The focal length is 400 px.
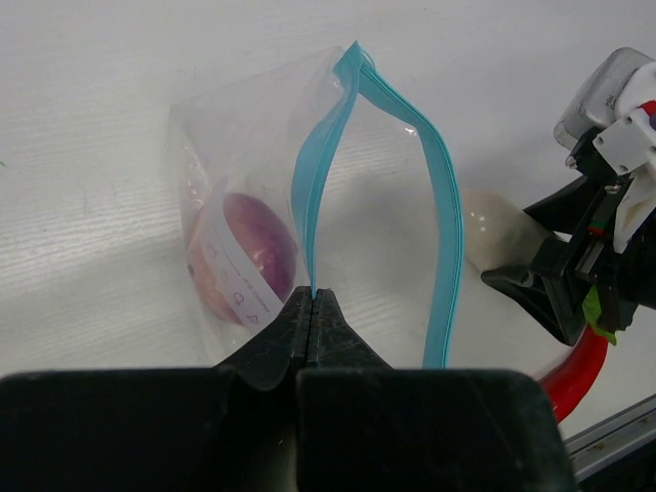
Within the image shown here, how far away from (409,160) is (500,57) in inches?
4.99

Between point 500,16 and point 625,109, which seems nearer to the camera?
point 625,109

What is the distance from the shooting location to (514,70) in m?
0.34

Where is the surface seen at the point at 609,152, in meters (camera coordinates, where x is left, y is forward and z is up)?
(-0.112, 0.159, 0.040)

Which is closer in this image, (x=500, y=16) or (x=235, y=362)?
(x=235, y=362)

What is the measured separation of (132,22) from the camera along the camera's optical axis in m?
0.26

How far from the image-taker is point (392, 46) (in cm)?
30.9

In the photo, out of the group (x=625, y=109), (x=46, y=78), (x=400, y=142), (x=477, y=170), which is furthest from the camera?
(x=477, y=170)

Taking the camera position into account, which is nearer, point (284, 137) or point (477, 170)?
point (284, 137)

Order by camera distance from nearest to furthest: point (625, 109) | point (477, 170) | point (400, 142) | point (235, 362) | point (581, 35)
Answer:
point (235, 362), point (625, 109), point (400, 142), point (477, 170), point (581, 35)

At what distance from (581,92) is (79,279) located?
0.29 metres

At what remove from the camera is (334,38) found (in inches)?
11.63

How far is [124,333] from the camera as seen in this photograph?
0.851ft

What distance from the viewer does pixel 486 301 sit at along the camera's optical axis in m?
0.34

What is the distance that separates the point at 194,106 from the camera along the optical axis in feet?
0.88

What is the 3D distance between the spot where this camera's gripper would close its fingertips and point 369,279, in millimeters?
163

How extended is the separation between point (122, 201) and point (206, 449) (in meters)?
0.26

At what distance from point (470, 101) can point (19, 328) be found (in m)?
0.36

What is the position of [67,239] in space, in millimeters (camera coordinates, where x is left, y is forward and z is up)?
(165, 248, 8)

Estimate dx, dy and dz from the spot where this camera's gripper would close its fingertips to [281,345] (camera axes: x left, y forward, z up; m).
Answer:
(0.005, -0.059, -0.005)

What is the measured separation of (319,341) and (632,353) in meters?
0.43

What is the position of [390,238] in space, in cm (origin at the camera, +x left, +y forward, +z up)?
(-4.6, 31.3, 1.0)

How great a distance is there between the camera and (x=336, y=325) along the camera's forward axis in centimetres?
10.4

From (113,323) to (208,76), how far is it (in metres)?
0.17

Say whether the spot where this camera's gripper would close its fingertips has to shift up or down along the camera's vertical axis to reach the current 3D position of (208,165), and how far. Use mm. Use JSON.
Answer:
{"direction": "up", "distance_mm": 75}

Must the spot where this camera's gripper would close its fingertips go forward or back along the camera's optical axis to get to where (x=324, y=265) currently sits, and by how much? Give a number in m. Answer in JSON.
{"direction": "forward", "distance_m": 0.148}

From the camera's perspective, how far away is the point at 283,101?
0.937ft
